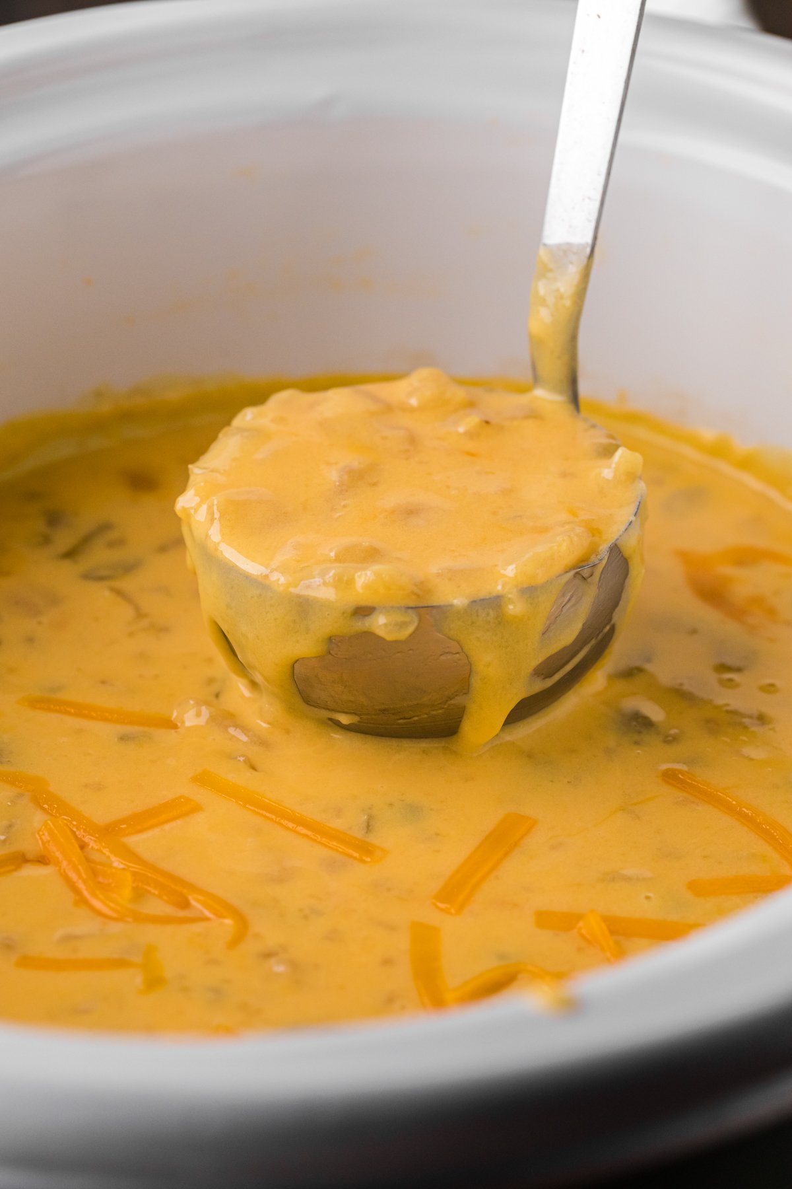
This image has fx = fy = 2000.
How far away from the viewer does the shredded cheddar cheese at [290, 818] sit?
=> 0.375 metres.
So how long's the shredded cheddar cheese at [290, 818]?
=> 0.038 metres.
